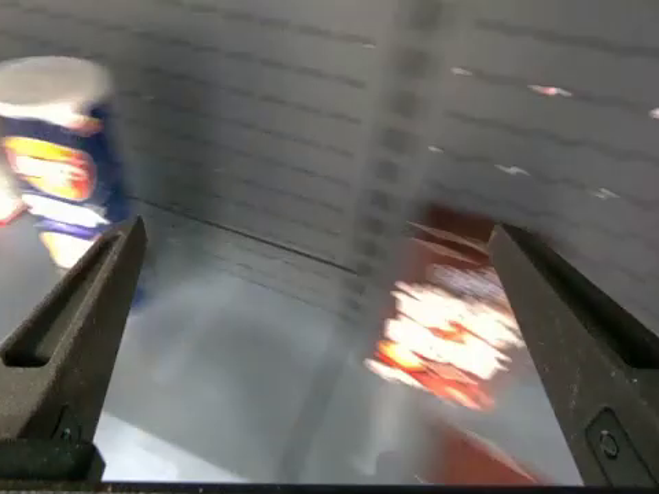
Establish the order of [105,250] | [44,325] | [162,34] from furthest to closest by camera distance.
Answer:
[162,34], [105,250], [44,325]

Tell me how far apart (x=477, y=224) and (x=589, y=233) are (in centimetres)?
7.5

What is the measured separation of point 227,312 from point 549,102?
1.007ft

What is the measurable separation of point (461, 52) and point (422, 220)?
0.126 m

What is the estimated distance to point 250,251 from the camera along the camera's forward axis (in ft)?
1.409

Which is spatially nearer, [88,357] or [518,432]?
[88,357]

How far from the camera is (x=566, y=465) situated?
357 millimetres

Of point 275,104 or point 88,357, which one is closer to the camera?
point 88,357

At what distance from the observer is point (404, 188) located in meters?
0.344

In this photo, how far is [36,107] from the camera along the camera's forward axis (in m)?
0.252

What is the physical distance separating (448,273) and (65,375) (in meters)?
0.279

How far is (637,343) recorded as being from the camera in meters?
0.084

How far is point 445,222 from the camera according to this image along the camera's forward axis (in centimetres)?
35.2

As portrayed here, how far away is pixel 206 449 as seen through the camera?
0.328 metres

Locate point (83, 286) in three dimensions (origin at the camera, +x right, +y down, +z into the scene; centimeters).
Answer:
(-5.1, 0.8, 8.9)

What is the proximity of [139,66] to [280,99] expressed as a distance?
0.390ft

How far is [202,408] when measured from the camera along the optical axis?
1.152ft

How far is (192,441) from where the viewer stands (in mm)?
331

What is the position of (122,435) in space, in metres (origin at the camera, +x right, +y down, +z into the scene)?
(-0.157, 0.145, 0.329)

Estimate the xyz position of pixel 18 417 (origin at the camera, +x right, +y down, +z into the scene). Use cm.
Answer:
(-4.5, 2.5, 6.0)

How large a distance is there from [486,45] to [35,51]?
0.358m

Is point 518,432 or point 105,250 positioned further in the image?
point 518,432

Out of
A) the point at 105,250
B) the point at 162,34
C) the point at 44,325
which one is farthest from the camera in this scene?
the point at 162,34
